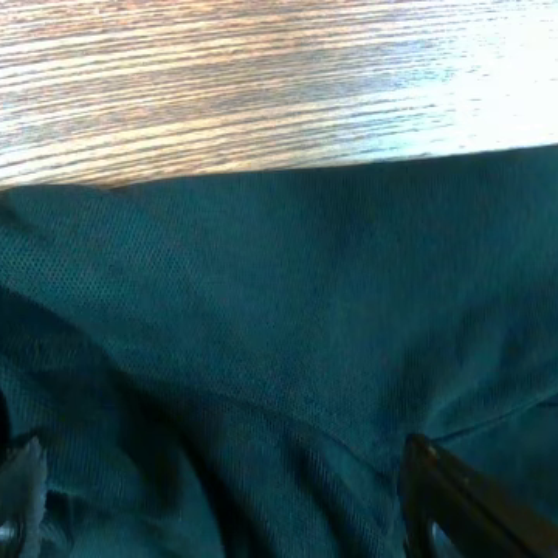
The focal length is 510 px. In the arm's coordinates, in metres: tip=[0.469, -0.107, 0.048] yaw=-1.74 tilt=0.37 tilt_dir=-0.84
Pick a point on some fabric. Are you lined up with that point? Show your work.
Fabric: pixel (223, 326)
Spot straight below the gripper: (184, 373)
Gap right in the picture: about 0.011 m
Gap up in the picture: about 0.013 m
Picture right, in the arm's axes = (cos(yaw), sin(yaw)) = (cos(-1.74), sin(-1.74)) = (-0.168, -0.986)
Picture up, in the arm's axes = (-sin(yaw), cos(yaw)) = (0.986, -0.168)
Move = gap right * picture right + gap up * picture up = 0.011 * (-0.168, -0.986) + 0.013 * (0.986, -0.168) = (0.011, -0.013) m
New position = tip + move = (0.469, -0.107) + (0.011, -0.013) = (0.480, -0.120) m
Length of the move = sqrt(0.011^2 + (-0.013)^2) = 0.017 m
Lined up (within 0.02 m)? 0.017 < 0.02, so yes
